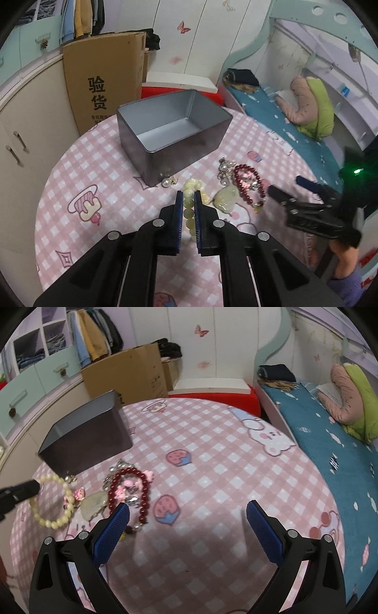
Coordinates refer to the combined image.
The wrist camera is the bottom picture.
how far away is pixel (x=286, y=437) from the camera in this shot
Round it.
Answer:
Approx. 0.18 m
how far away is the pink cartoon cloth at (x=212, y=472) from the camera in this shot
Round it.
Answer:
Approx. 0.16 m
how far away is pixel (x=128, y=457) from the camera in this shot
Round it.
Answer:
Approx. 0.19 m
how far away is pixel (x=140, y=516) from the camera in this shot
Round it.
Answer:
Approx. 0.13 m
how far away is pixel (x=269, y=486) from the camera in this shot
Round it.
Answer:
Approx. 0.14 m
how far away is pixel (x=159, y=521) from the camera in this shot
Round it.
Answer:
Approx. 0.13 m
